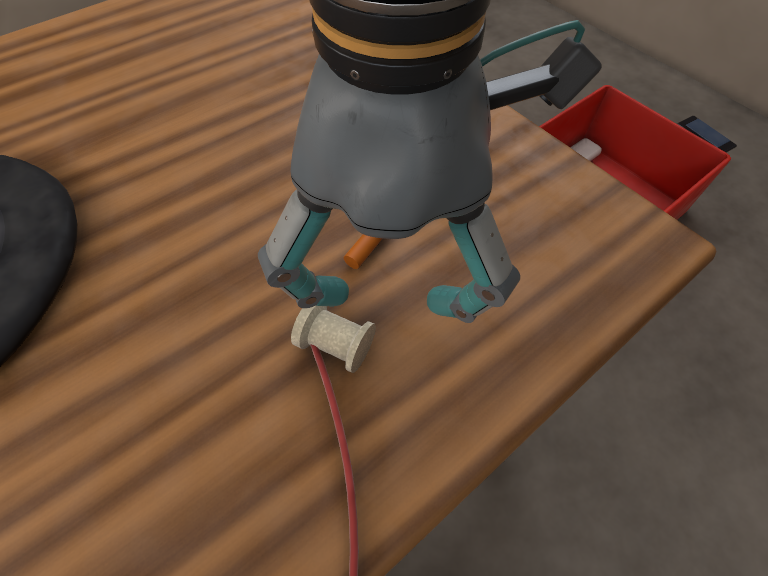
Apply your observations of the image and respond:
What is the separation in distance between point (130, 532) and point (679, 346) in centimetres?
128.4

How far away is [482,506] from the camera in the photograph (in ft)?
3.240

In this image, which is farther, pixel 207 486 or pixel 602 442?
pixel 602 442

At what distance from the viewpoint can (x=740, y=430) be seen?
1075mm

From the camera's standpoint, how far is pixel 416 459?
0.351m

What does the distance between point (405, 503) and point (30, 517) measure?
27.2cm

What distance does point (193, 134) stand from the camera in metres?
0.543

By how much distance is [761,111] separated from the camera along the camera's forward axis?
166.7 cm

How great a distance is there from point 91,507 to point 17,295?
197 mm

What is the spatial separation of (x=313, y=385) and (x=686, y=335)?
1.190m

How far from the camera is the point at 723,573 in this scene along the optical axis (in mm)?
925

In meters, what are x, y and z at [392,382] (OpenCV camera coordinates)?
(0.007, 0.080, 0.384)

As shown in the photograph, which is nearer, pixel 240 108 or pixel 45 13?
pixel 240 108

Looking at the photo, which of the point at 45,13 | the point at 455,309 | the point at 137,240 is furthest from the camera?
the point at 45,13

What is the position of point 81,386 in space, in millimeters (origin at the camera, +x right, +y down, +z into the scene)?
(-253, 82, 381)

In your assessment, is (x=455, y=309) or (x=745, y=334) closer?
(x=455, y=309)

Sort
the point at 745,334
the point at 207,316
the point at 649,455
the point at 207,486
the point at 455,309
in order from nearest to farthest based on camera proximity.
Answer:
1. the point at 455,309
2. the point at 207,486
3. the point at 207,316
4. the point at 649,455
5. the point at 745,334

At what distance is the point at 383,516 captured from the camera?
33.1 cm

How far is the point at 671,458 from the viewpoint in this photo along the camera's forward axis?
1041 mm

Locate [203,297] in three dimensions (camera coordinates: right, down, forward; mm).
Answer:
(-169, 9, 426)

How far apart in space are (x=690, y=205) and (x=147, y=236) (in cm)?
148.6

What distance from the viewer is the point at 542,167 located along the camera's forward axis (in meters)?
0.517

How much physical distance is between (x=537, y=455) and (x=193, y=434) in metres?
0.889
